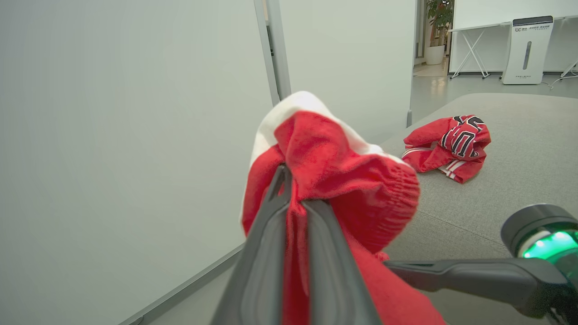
Q: What depth does the camera see the pale wall panel located at (111, 135) at?
A: 0.44 meters
Q: Ranking pixel (173, 149) and pixel (532, 86) by distance from the camera, which comes out farther?
A: pixel (532, 86)
Q: Give an estimate of the distance between pixel (521, 190) and the pale wall panel located at (111, 135).
A: 0.79 meters
Q: How far does pixel (441, 132) lie from the point of view of this shot?
A: 0.45 meters
Q: i need the depth for pixel (487, 39)
A: 2.62 meters
Q: Check if pixel (69, 103) is closer to camera than pixel (232, 42). Write 1 for yes and 0 for no.
A: 1
Q: Say the depth of pixel (521, 190).
A: 0.38 meters
Q: Estimate the true distance between pixel (232, 42) and pixel (173, 149).
A: 0.31 meters
